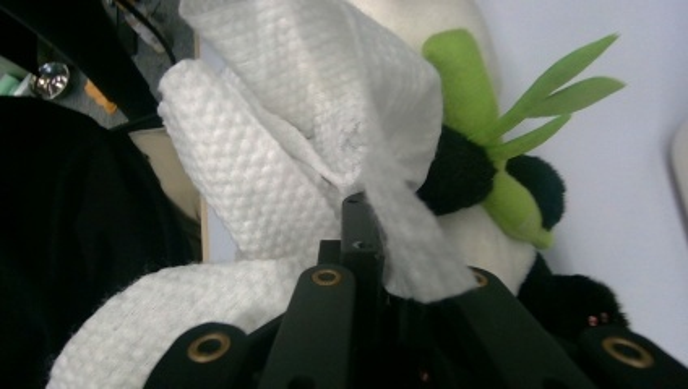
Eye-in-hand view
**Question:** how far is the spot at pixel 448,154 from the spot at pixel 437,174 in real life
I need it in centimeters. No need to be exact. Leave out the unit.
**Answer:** 1

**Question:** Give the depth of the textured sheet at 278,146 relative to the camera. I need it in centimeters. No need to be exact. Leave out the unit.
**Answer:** 12

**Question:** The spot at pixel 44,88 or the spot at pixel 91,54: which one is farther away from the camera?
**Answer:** spot at pixel 44,88

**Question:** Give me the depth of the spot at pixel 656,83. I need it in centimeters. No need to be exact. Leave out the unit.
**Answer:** 24

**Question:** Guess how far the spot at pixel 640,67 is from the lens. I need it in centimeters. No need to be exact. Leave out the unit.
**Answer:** 24

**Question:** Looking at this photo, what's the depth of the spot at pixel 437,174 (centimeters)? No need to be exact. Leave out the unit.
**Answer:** 14

